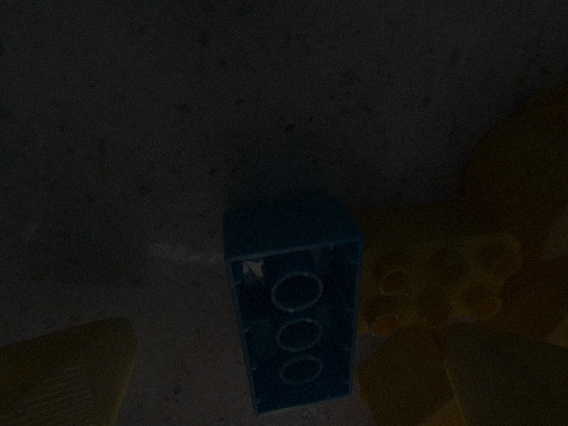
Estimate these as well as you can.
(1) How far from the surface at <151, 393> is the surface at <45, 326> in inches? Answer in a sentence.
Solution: Between the surface at <45, 326> and the surface at <151, 393>, the distance is 1.9 inches.
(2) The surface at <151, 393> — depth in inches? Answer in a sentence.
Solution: The z-distance from the camera to the surface at <151, 393> is 5.1 inches.
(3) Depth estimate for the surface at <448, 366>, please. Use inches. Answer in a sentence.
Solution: The range from the camera to the surface at <448, 366> is 3.7 inches.
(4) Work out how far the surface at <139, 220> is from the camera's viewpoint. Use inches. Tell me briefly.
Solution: The surface at <139, 220> sits 3.6 inches from the camera.
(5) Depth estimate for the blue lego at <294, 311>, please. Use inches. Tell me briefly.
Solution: The depth of the blue lego at <294, 311> is 3.6 inches.
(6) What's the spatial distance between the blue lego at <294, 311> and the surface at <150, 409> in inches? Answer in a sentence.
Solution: The Euclidean distance from the blue lego at <294, 311> to the surface at <150, 409> measures 3.4 inches.
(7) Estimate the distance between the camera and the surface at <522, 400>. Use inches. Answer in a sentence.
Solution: From the lens, the surface at <522, 400> is about 2.6 inches away.
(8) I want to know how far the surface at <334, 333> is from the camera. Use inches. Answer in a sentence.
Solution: From the lens, the surface at <334, 333> is about 4.2 inches away.
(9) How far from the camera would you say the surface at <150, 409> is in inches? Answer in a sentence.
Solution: From the viewpoint of this photo, the surface at <150, 409> is 5.3 inches away.
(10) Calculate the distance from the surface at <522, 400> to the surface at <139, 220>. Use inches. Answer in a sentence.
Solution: A string stretched from the surface at <522, 400> to the surface at <139, 220> would measure 3.7 inches.
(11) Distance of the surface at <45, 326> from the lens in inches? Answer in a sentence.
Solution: From the viewpoint of this photo, the surface at <45, 326> is 4.1 inches away.
